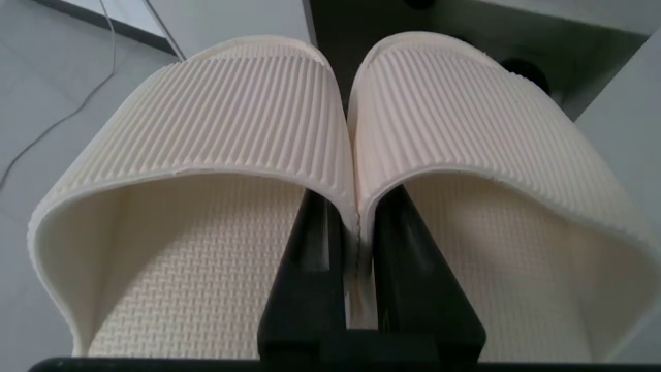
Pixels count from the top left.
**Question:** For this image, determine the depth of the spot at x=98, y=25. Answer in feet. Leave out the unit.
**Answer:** 4.7

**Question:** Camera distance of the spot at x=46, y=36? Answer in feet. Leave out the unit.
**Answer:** 4.8

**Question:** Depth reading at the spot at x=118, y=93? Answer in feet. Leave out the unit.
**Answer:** 4.1

